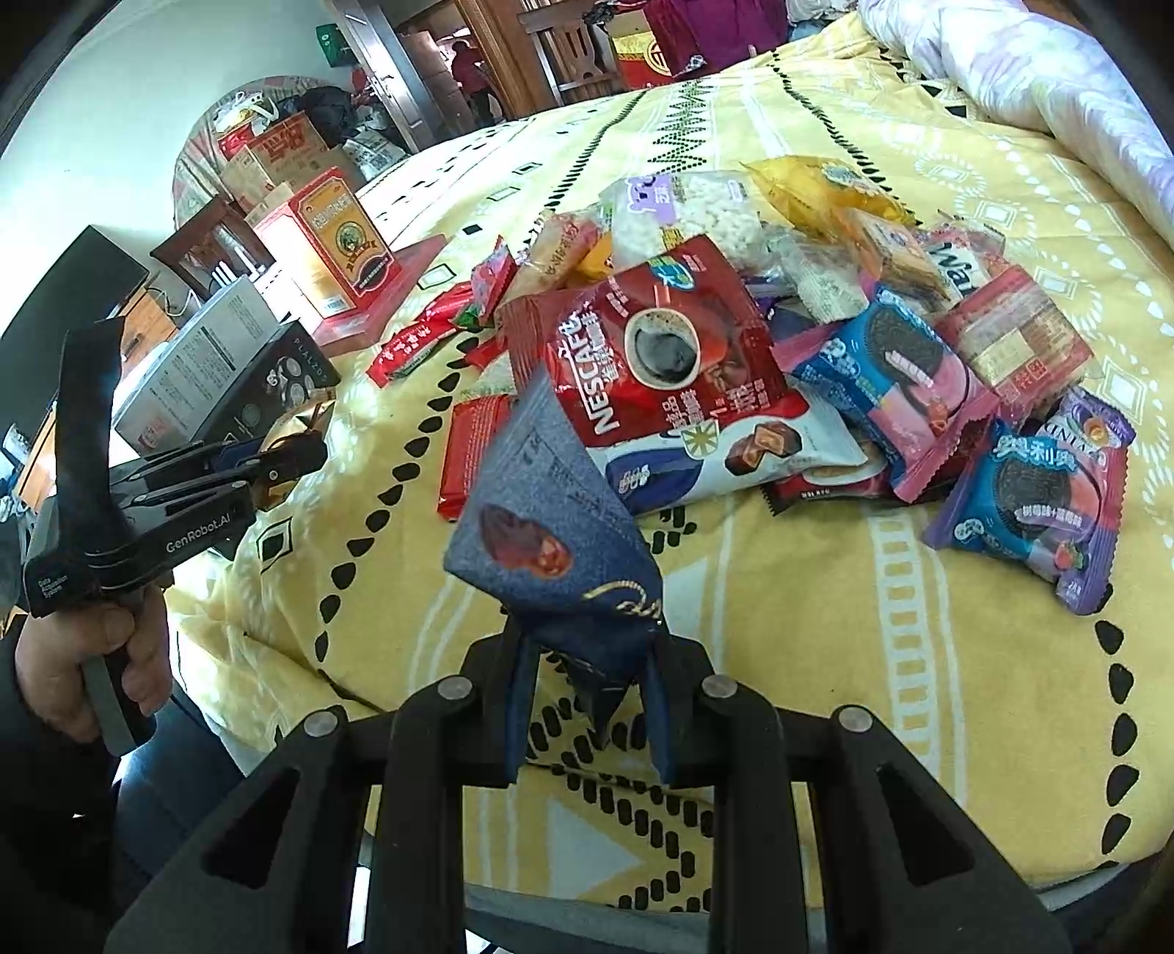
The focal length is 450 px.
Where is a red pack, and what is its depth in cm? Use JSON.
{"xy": [478, 419], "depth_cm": 20.8}
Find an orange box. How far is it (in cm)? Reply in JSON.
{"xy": [320, 233], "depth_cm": 30.6}
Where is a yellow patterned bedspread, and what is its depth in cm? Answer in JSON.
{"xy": [789, 621], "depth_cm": 12.6}
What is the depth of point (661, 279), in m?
0.167
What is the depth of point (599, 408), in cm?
18.1
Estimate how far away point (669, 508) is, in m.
0.169
